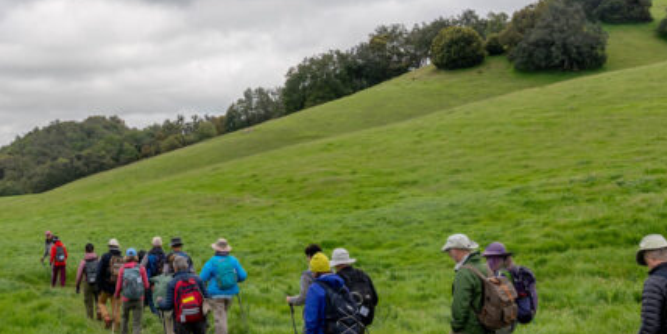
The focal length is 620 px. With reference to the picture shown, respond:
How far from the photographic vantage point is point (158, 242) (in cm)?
1468

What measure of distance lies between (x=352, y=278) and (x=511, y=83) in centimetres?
8151

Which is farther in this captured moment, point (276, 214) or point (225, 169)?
point (225, 169)

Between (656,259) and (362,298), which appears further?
(362,298)

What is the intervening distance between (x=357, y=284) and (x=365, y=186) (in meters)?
30.5

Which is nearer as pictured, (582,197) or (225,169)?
(582,197)

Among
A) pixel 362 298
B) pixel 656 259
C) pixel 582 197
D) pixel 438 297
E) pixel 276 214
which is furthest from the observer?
pixel 276 214

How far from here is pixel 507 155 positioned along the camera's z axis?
1691 inches

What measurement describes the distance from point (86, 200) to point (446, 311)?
47651mm

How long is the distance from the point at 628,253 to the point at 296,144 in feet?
166

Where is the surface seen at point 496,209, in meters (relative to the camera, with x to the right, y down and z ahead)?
(5.92, 1.54, 27.69)

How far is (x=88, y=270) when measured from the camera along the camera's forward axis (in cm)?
1533

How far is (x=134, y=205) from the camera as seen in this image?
1834 inches

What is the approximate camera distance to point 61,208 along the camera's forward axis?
174 ft

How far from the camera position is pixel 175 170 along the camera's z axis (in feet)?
225

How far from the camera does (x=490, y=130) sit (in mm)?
51313

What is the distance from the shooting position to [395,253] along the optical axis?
75.4 feet

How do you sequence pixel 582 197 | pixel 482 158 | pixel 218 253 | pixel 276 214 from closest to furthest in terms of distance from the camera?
1. pixel 218 253
2. pixel 582 197
3. pixel 276 214
4. pixel 482 158

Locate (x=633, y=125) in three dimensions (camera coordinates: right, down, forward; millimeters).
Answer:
(17549, -2945, 44999)

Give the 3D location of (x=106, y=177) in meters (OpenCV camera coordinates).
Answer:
(-29.14, 1.62, 75.07)

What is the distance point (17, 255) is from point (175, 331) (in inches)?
819

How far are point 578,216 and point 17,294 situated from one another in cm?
1879

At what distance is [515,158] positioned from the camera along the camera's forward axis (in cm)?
4163
